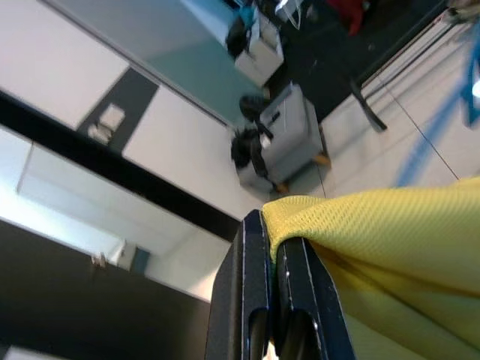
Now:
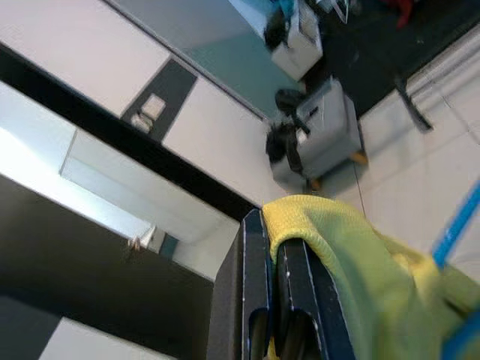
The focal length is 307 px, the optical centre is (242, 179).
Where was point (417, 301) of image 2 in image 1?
hidden
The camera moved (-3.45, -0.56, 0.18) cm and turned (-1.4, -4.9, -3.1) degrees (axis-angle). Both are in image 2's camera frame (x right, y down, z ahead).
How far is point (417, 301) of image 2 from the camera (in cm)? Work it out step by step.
In image 1: hidden, so can't triangulate
Depth ~ 10.4 cm
